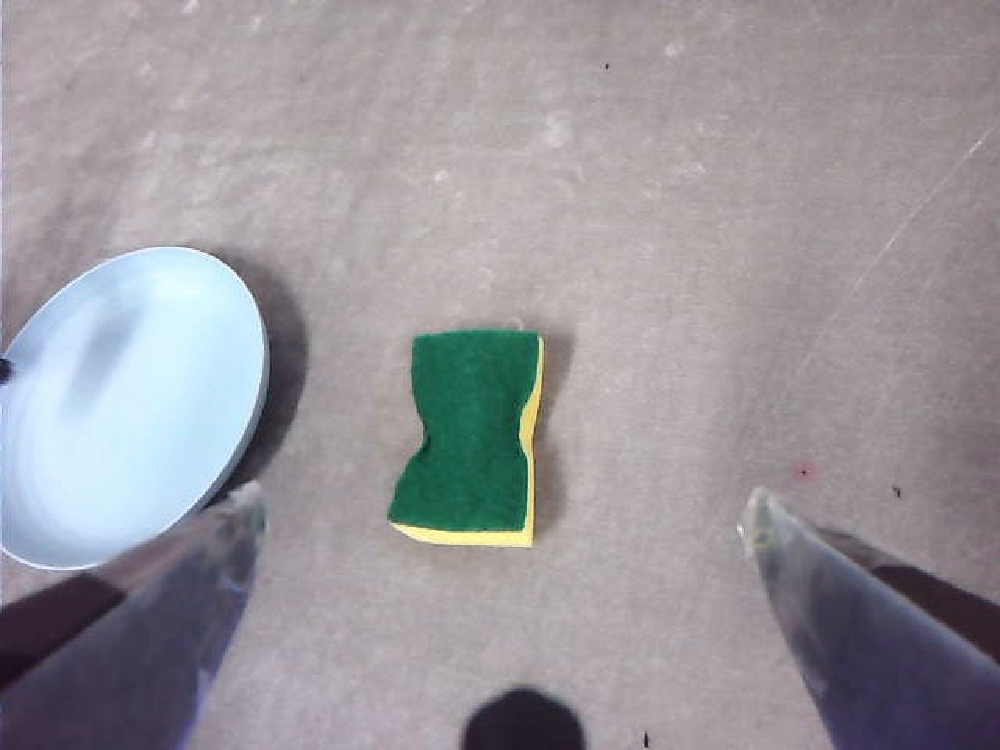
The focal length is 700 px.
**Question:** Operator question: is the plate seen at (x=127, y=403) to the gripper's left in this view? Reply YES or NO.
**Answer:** YES

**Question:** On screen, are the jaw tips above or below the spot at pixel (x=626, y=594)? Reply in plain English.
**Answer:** The jaw tips appear above the spot at pixel (x=626, y=594) in the photo.

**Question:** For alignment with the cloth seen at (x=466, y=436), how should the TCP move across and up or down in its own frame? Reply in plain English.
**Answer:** Aligning the claw with the cloth seen at (x=466, y=436) in gripper coordinates takes 2.1 cm to the left and 7.7 cm down.

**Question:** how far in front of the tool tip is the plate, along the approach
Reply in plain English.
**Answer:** Depth-wise, along the approach, the plate lies in front of the fingers by 28.6 cm.

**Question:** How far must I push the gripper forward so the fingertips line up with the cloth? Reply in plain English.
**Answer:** The approach depth from the fingertips to the cloth is about 18.6 cm.

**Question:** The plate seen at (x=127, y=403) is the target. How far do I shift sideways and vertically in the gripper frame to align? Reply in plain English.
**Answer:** The in-plane displacement from the gripper axis to the plate seen at (x=127, y=403) amounts to 23.7 cm to the left and 10.3 cm down.

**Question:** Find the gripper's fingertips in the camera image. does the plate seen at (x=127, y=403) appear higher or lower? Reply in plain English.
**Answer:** The plate seen at (x=127, y=403) is higher in the camera image.

